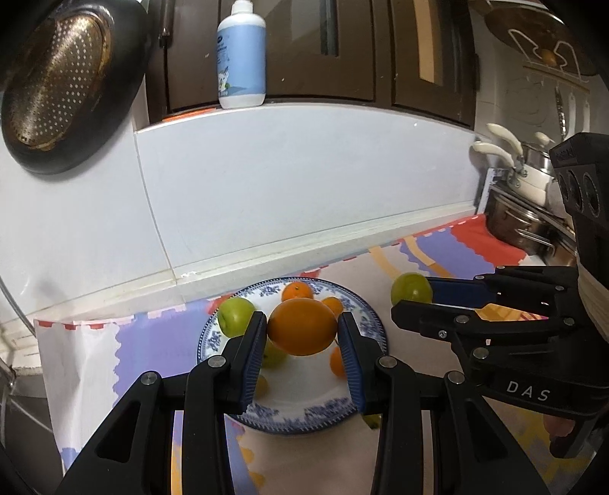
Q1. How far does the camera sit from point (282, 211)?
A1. 312 millimetres.

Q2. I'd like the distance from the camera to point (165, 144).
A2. 202 millimetres.

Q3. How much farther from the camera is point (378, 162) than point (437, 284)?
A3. 191 millimetres.

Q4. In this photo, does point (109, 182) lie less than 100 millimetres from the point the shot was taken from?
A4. No.

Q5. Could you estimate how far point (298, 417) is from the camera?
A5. 180 millimetres.

